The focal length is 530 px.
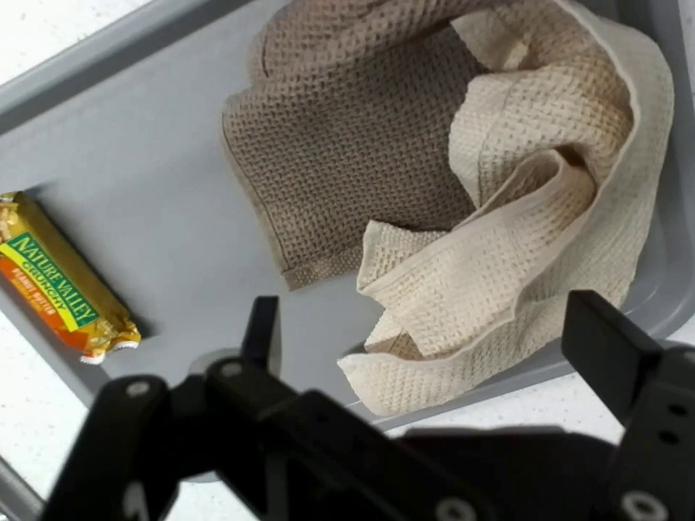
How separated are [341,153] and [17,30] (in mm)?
183

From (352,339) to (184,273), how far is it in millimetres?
120

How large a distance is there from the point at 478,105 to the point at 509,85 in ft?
0.05

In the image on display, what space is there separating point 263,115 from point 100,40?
0.09 meters

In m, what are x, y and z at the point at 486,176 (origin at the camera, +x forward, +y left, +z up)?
(0.263, -0.068, 0.042)

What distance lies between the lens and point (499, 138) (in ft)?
0.80

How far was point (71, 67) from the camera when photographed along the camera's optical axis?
261 mm

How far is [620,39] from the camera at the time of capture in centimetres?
21.0

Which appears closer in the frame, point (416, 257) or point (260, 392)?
point (260, 392)

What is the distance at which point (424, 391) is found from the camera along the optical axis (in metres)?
0.33

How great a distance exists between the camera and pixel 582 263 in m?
0.26

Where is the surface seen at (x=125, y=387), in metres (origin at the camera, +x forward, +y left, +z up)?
(0.105, 0.045, -0.026)

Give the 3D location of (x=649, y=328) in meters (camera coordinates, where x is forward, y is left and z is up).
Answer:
(0.345, -0.191, -0.043)

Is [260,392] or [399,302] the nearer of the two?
[260,392]

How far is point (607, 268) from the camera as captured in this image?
27.0 centimetres

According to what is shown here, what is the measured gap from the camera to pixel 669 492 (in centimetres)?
7.3

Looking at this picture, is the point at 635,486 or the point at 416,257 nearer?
the point at 635,486

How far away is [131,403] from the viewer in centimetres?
9.9

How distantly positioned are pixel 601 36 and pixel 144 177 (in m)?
0.24

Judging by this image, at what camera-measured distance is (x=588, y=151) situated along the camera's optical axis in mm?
231

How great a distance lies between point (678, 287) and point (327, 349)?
0.735 feet

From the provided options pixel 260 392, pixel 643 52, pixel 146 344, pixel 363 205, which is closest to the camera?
pixel 260 392

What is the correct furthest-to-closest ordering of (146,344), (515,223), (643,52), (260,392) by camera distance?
(146,344)
(515,223)
(643,52)
(260,392)
